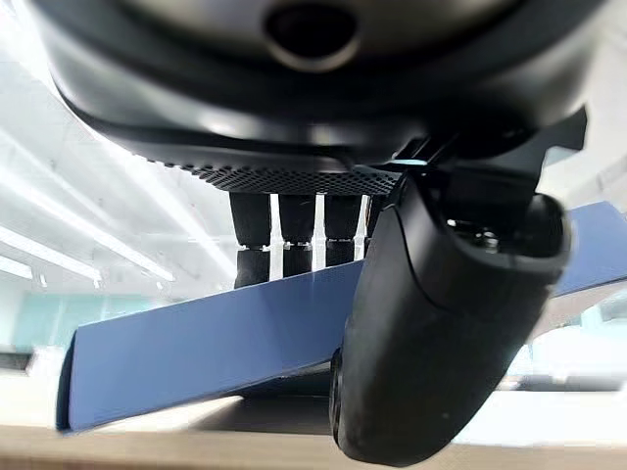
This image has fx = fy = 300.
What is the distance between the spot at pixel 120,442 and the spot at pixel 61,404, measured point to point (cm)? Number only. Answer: 2.8
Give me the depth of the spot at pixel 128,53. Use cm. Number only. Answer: 4.1
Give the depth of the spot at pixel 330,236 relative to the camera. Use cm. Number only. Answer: 14.9
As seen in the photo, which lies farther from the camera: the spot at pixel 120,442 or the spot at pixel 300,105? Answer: spot at pixel 120,442
